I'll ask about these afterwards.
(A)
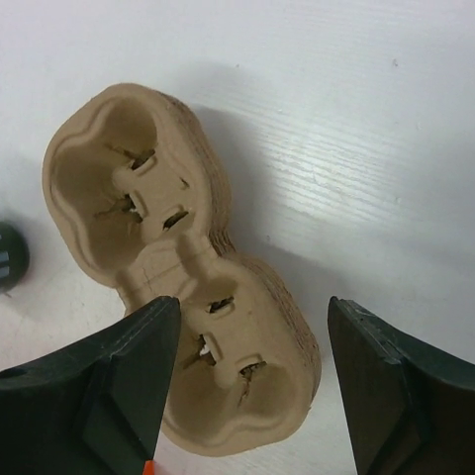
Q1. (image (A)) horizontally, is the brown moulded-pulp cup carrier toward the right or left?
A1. Left.

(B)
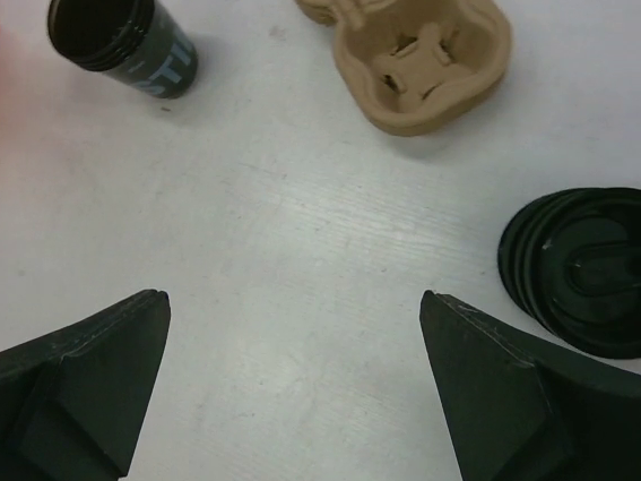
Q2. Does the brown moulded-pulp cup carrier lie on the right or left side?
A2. Right.

